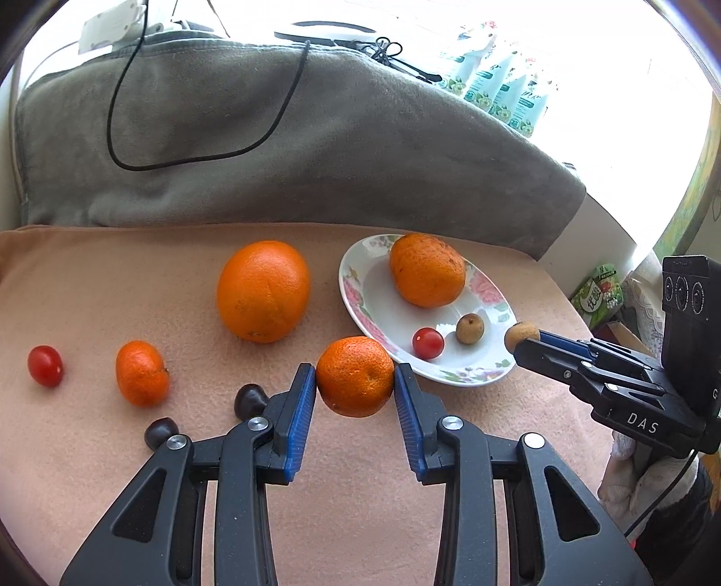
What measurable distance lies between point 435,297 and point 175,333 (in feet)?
0.690

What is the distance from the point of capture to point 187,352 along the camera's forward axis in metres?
0.165

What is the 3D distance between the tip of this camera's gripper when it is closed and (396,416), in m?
0.072

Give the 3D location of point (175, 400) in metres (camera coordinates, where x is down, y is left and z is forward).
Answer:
(0.064, 0.114, 0.140)

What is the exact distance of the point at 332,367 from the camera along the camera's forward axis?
11.2 centimetres

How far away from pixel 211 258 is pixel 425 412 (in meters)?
0.223

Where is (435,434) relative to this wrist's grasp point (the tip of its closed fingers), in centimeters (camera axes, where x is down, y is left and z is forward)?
(0.6, -2.4, -5.7)

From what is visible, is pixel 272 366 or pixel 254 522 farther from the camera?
pixel 272 366

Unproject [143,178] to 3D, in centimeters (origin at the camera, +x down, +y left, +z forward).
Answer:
(-11.4, 19.9, 18.6)

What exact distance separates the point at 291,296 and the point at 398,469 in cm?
13.0

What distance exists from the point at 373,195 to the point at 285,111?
0.125 meters

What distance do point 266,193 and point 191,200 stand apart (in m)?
0.072

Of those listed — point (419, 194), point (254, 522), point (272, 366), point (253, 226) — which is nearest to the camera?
point (254, 522)

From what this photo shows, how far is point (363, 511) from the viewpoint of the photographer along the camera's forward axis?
12.6cm

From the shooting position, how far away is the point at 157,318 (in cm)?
17.2

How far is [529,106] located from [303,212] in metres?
0.520

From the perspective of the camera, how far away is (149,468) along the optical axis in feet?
0.163

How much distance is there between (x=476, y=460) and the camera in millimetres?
60

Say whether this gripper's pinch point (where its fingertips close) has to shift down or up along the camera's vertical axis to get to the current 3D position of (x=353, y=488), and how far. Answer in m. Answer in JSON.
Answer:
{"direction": "down", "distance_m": 0.076}

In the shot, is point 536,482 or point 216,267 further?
point 216,267

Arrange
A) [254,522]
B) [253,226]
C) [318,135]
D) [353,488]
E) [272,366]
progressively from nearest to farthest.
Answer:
[254,522] → [353,488] → [272,366] → [318,135] → [253,226]

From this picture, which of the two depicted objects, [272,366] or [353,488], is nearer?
[353,488]

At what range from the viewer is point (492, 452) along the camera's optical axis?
0.066m

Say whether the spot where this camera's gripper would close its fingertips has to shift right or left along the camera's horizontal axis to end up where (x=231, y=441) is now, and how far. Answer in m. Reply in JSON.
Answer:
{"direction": "left", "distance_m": 0.036}

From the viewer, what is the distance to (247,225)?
0.845 ft

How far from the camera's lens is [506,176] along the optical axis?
29.4 centimetres

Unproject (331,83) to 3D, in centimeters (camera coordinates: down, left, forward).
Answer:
(-18.5, 2.0, 18.3)
